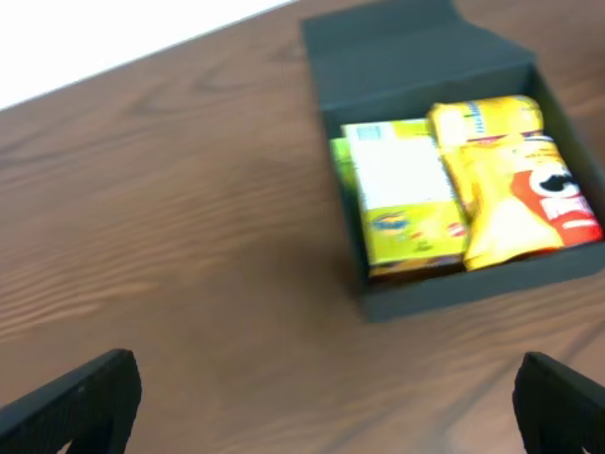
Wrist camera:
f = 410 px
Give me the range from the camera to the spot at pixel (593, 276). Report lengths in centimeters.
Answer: Approx. 33.9 cm
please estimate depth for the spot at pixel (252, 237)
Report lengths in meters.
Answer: Approx. 0.420 m
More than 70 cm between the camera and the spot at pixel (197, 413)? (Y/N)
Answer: N
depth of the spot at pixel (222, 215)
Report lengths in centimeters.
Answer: Approx. 43.8 cm
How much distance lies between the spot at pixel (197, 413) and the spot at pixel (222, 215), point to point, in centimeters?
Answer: Approx. 19.2 cm
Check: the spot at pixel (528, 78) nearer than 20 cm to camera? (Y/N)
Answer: N
